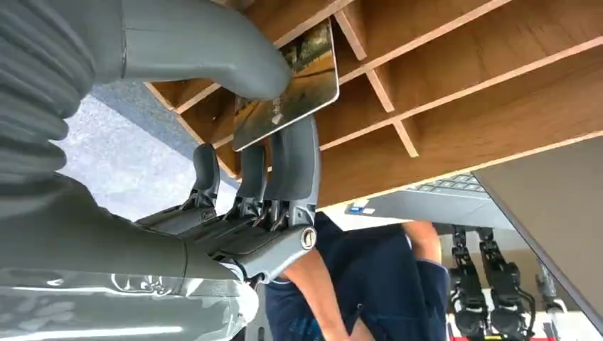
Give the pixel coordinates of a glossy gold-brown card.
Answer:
[288, 85]

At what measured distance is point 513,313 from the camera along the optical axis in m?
1.614

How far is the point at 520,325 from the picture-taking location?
1571 millimetres
